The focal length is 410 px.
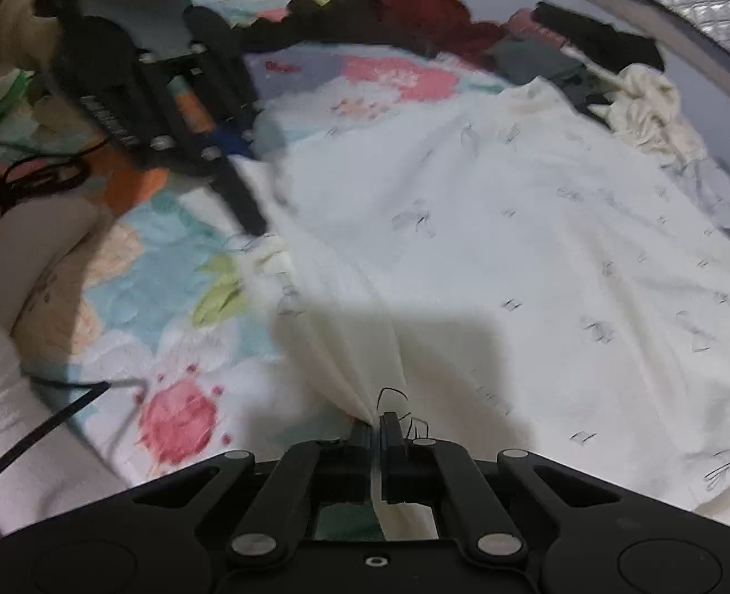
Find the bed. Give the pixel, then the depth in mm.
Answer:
(182, 352), 195 mm

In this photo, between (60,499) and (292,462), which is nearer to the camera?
(292,462)

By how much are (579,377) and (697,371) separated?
11.6cm

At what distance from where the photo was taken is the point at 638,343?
230mm

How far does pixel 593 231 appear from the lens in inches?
11.60

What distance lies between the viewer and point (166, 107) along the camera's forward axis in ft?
0.560

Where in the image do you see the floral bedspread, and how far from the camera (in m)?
(158,300), 0.212 m

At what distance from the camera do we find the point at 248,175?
215 millimetres

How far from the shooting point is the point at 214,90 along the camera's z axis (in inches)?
8.26

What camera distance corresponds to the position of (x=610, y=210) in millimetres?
325

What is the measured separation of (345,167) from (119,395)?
0.213 metres

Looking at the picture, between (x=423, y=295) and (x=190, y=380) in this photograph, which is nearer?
(x=190, y=380)

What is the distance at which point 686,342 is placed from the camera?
234mm

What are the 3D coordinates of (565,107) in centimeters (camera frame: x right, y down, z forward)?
(25.5, -25.1, 45.4)

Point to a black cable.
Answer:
(19, 182)

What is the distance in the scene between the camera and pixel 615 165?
0.401 m

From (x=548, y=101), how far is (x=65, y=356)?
55.9cm

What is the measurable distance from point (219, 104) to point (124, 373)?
0.159m

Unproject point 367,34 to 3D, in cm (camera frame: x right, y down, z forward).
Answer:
(0.1, -36.6, 49.5)

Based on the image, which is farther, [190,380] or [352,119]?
[352,119]
